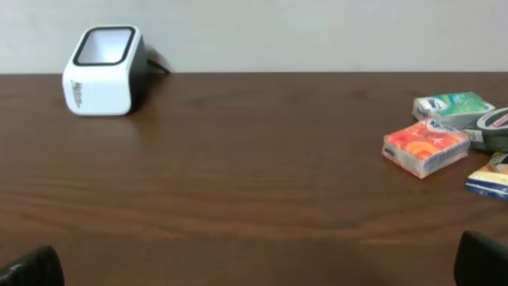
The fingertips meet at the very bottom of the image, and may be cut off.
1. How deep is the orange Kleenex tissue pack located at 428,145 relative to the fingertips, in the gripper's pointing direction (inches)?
10.6 in
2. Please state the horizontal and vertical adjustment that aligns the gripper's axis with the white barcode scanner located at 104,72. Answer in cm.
Left: 18.3 cm; down: 6.1 cm
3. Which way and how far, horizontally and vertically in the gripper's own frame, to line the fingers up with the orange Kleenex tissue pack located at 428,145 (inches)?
Right: 6.8 in; down: 3.8 in
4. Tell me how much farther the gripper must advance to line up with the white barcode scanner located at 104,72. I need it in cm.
39.7 cm
